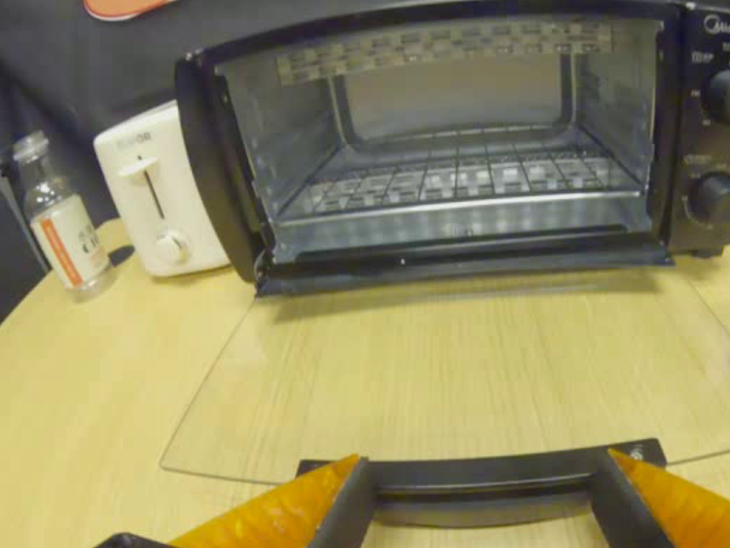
the surface at x=568, y=17 distance from viewpoint ... 0.182 m
viewer distance to the surface at x=722, y=226 ... 0.214 m
distance camera to the toaster oven at pixel x=473, y=133 ... 0.412 m
the white toaster at pixel x=157, y=191 depth value ... 0.342 m
the toaster oven at pixel x=473, y=133 to the surface at x=568, y=17 straight line ... 0.230 m
3D dist the surface at x=307, y=43 to the white toaster at pixel x=157, y=191 ... 0.196 m
the surface at x=698, y=141 vs the surface at x=516, y=216 farther ... The surface at x=516, y=216
deeper object, the surface at x=504, y=146 vs the surface at x=723, y=202 ... The surface at x=504, y=146
